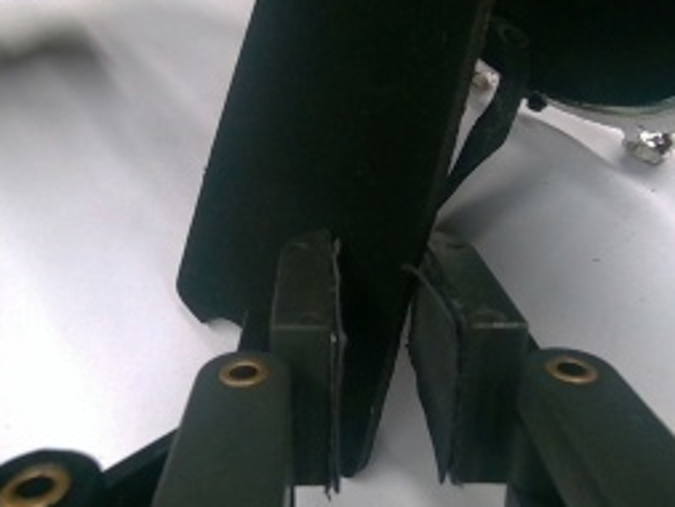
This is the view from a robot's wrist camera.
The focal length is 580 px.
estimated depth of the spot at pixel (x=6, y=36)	0.25 m.
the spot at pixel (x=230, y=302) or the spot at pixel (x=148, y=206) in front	The spot at pixel (x=230, y=302).
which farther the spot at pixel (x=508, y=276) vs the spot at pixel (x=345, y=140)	The spot at pixel (x=508, y=276).
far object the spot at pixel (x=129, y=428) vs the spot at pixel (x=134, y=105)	The spot at pixel (x=134, y=105).
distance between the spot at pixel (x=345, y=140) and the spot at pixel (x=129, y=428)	0.09 m.
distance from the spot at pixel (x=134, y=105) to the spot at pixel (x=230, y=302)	0.12 m.
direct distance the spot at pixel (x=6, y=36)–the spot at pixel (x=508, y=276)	0.24 m.
